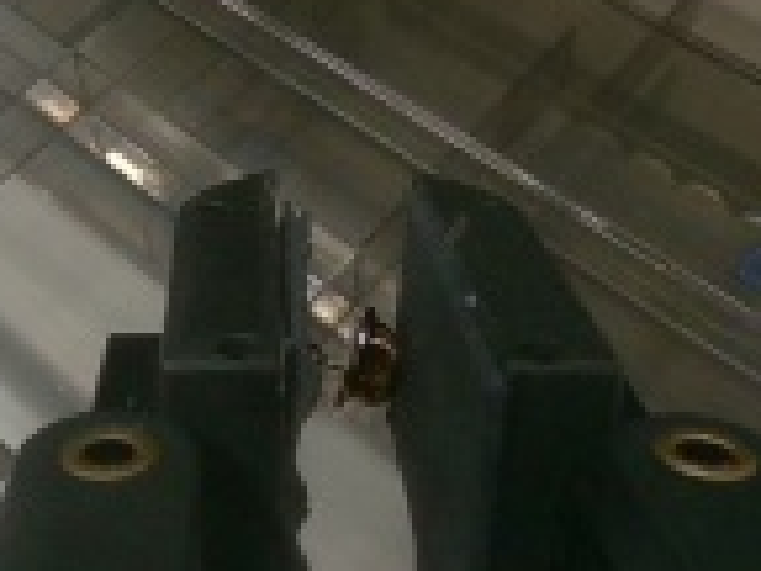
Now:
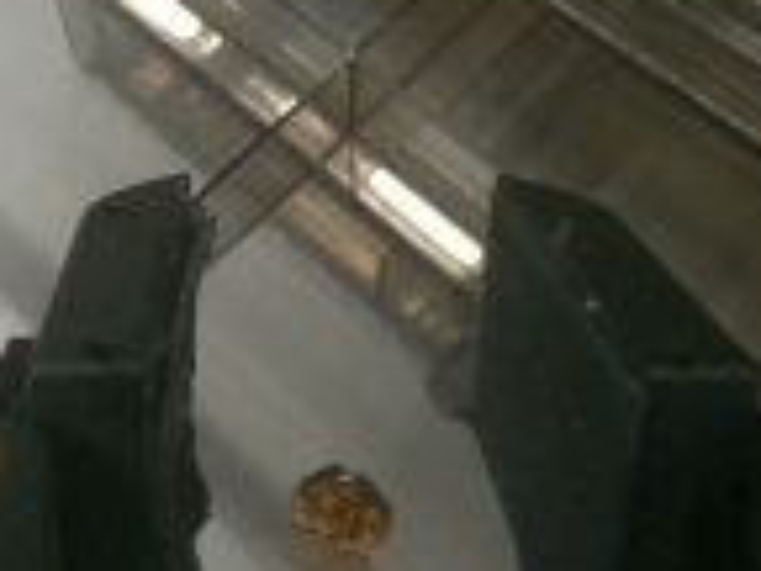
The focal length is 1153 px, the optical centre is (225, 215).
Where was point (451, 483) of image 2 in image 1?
hidden
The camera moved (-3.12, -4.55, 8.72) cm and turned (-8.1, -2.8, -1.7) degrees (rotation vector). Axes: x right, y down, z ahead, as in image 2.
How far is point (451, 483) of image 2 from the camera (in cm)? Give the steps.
Match in image 1: hidden, so can't triangulate
Depth by eye: about 19.9 cm
